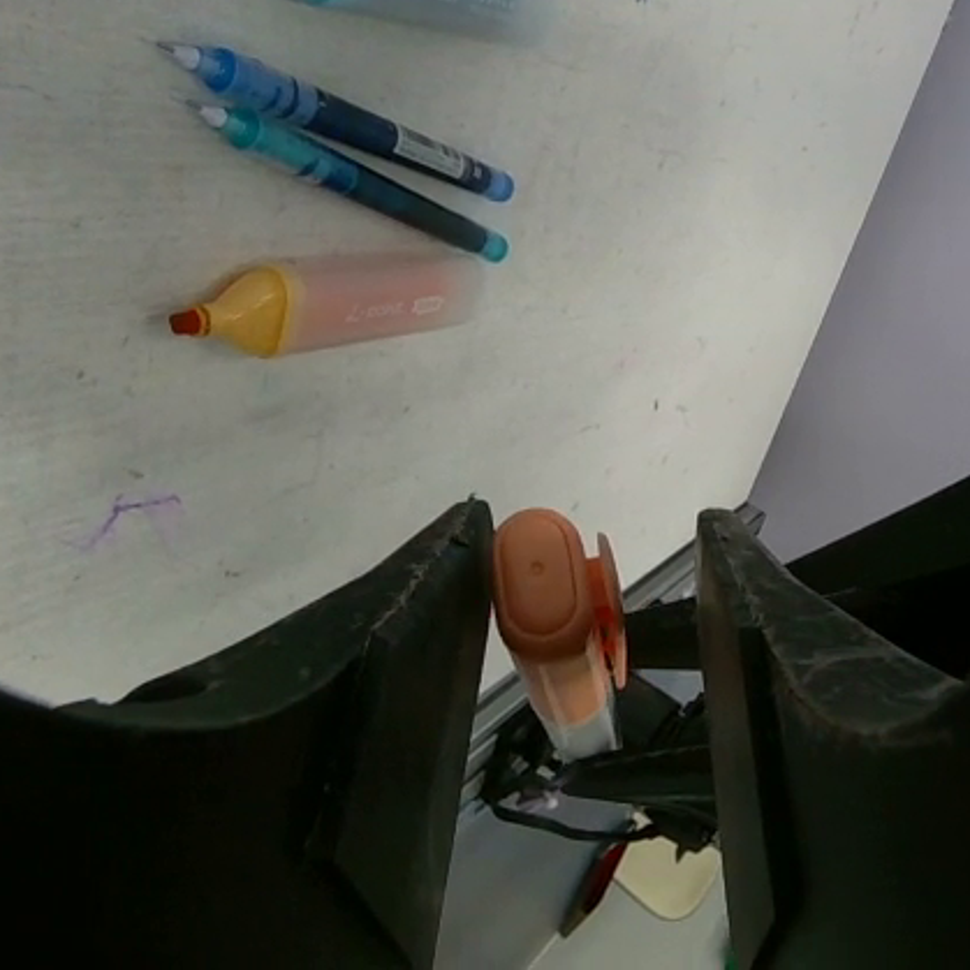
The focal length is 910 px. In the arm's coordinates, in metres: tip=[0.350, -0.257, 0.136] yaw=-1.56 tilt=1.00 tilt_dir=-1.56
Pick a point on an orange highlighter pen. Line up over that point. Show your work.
Orange highlighter pen: at (561, 628)
Going straight down, the gripper lands at: (125, 265)
Gap right in the image ≈ -0.020 m, ignoring height (the point only appears right of the landing spot because of the viewpoint)
Gap up in the image ≈ 0.006 m, ignoring height (the point only appears below the landing spot because of the viewpoint)
Image right, in the arm's axes = (cos(yaw), sin(yaw)) = (cos(-1.56), sin(-1.56)) = (0.011, -1.000)
Image up, in the arm's axes = (-sin(yaw), cos(yaw)) = (1.000, 0.011)
Move = gap right * image right + gap up * image up = -0.020 * (0.011, -1.000) + 0.006 * (1.000, 0.011) = (0.006, 0.020) m
Target = tip + move = (0.350, -0.257) + (0.006, 0.020) = (0.356, -0.237) m
Distance to move = sqrt(0.006^2 + 0.020^2) = 0.021 m
Already lined up (within 0.02 m)? 0.021 >= 0.02, so no
